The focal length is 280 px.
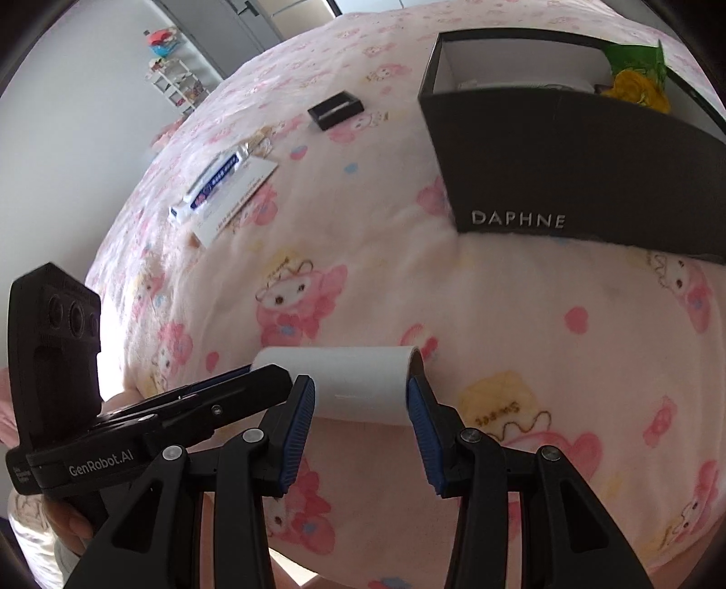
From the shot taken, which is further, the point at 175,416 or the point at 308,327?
the point at 308,327

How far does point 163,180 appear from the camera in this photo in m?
0.544

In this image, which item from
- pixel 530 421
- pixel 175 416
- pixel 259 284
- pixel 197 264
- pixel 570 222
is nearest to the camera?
pixel 175 416

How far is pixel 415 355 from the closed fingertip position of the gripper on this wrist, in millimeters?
32

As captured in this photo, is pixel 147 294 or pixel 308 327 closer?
pixel 308 327

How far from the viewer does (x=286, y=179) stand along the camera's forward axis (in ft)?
0.959

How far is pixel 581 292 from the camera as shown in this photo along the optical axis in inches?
5.32

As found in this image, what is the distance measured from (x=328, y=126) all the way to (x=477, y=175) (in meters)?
0.267

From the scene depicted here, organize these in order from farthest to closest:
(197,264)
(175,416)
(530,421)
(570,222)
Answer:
(197,264) > (570,222) > (530,421) > (175,416)

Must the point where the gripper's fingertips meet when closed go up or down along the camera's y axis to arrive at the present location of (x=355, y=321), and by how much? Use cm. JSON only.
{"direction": "up", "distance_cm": 2.9}

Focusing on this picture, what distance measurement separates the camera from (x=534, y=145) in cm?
11.3

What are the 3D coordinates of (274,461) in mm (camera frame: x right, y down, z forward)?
(-25, 44, 70)

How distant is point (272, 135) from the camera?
0.372 metres

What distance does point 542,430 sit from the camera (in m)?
0.113

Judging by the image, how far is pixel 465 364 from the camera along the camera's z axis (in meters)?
0.147

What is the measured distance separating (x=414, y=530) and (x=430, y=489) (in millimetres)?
28

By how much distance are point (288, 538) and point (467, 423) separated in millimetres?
144

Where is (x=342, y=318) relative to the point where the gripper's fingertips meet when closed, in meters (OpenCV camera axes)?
(-0.013, -0.031, 0.062)

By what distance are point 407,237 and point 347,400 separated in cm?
12.9

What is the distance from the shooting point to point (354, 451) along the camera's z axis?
0.496 ft

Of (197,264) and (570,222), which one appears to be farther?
(197,264)

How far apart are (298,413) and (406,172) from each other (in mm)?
222

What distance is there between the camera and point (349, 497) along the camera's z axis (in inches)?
5.49

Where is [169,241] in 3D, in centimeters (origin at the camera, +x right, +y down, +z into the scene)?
(-29.8, -10.7, 35.7)

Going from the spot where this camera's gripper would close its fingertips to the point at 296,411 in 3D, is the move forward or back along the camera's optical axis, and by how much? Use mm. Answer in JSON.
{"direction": "back", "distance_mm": 37}

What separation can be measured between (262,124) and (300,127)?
12.3cm

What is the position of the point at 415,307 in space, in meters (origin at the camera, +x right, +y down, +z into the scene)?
(0.035, -0.002, 0.175)
